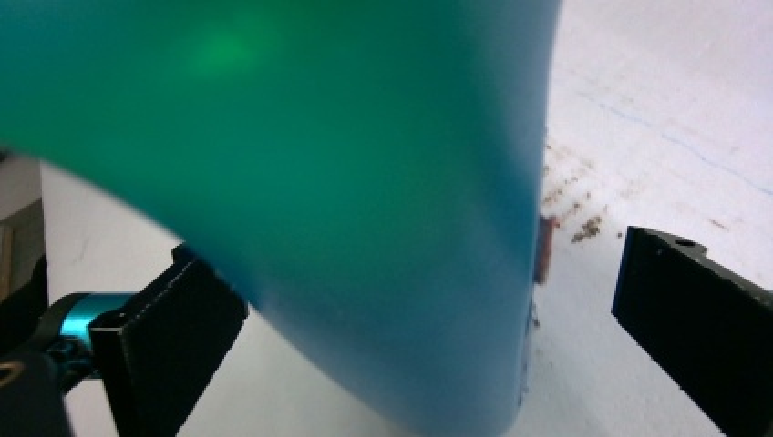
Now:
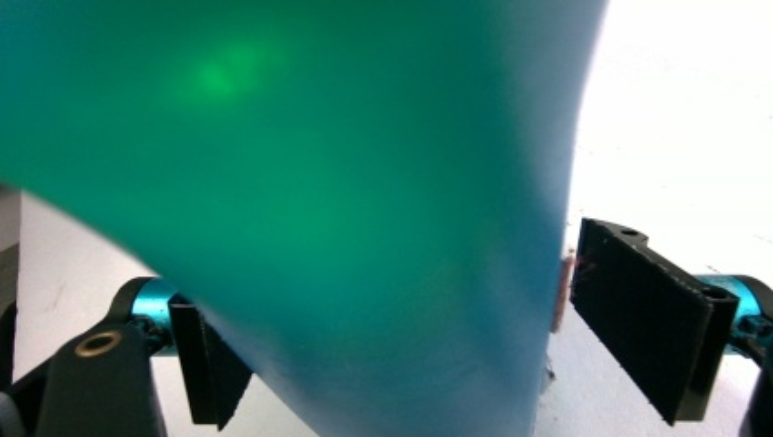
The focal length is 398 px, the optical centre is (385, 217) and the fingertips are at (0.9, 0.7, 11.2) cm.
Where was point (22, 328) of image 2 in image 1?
[53, 279]
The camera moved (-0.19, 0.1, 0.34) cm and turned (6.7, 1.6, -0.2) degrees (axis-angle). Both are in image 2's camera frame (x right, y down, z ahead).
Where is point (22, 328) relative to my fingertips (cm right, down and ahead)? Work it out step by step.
Match in image 1: (53, 279)
Lens distortion: small
Without the rotation = (53, 279) rotated by (-6.7, -1.6, 0.2) degrees = (24, 329)
Parallax in x = 24 - 22 = 2 px, too small to triangulate
Depth by eye ≈ 21.5 cm
Right of the camera ≈ -19.8 cm
Down from the camera ≈ 6.1 cm
Offset = (right, down, depth) - fingertips = (-19.8, 6.1, 21.5) - (0.9, 0.7, 11.2) = (-20.7, 5.4, 10.3) cm
Between the fingers? no
